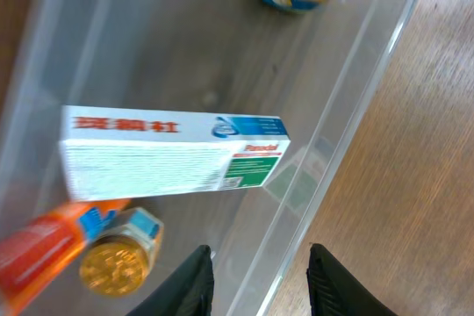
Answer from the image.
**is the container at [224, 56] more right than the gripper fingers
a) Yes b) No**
b

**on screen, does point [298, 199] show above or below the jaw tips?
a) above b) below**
a

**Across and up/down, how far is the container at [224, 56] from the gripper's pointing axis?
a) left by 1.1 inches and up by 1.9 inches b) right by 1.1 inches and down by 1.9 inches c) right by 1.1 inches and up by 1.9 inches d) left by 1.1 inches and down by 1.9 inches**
a

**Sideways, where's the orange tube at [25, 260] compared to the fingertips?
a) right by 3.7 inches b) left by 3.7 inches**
b

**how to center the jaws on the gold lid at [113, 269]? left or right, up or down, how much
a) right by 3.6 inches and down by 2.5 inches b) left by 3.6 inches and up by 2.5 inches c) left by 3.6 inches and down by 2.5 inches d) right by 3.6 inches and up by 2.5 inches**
c

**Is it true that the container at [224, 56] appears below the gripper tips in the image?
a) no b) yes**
a

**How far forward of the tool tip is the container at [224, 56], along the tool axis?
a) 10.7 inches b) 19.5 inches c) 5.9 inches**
c

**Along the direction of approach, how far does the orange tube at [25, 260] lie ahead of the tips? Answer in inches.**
0.5 inches

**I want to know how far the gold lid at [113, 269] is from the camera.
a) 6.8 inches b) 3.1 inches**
a

